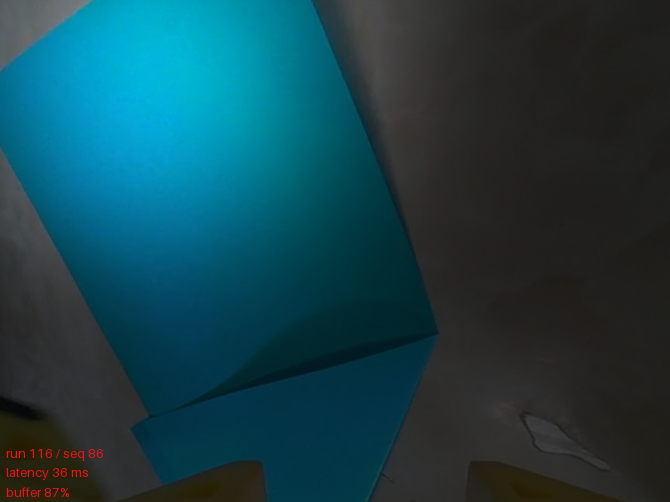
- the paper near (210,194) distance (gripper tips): 3.1 inches
